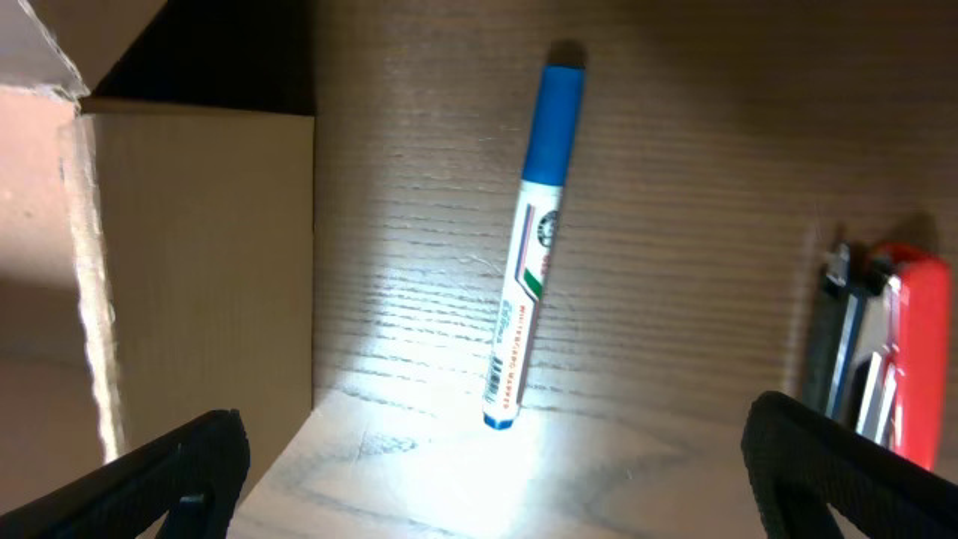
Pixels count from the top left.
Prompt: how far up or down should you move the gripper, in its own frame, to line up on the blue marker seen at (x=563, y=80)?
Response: up by 6.1 cm

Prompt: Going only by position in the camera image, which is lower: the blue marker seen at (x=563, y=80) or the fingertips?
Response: the fingertips

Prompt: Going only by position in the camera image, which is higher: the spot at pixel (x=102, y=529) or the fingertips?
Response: the fingertips

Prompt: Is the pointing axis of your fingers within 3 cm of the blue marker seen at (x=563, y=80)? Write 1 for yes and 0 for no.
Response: 0

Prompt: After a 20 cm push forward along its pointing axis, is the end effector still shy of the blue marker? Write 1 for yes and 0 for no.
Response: 0

